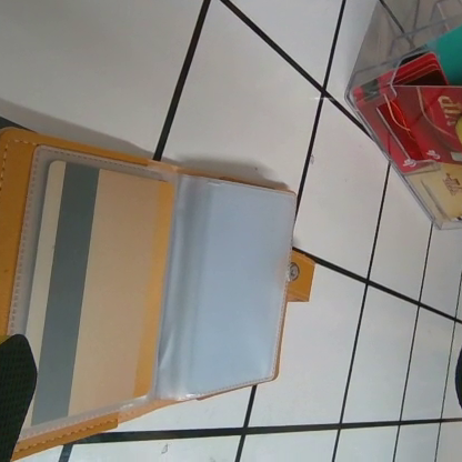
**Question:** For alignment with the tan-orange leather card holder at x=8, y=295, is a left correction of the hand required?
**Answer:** yes

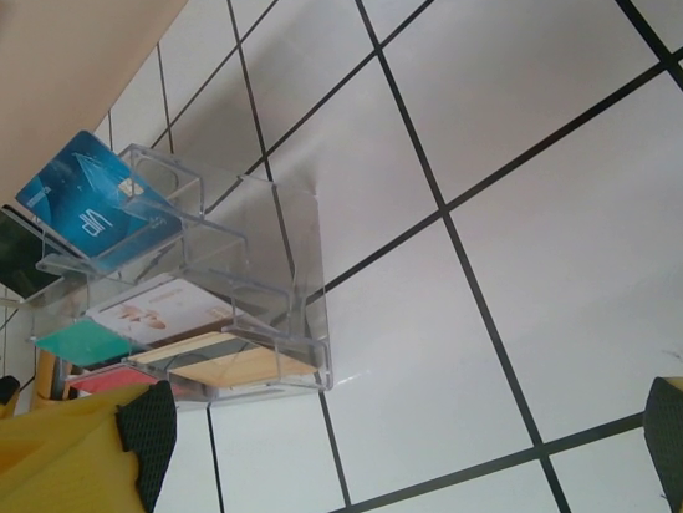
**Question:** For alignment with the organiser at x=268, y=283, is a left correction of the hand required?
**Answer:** yes

